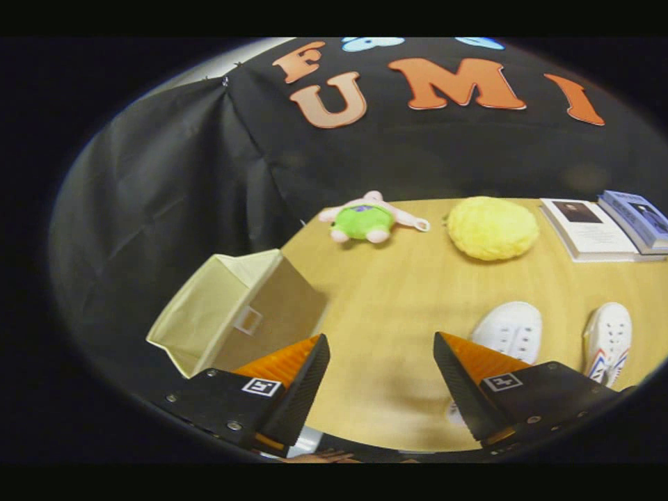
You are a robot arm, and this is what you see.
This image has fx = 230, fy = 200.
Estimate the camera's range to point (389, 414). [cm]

The depth is 18.9 cm.

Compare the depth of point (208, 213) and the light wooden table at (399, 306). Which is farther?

Point (208, 213) lies farther out.

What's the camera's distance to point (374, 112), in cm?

The depth is 52.2 cm.

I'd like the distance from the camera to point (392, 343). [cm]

Roughly 26.7 cm from the viewpoint.

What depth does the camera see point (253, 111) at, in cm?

Close to 67.5 cm.

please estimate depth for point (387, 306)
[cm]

Around 32.3 cm.

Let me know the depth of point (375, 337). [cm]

I'd say 28.8 cm.

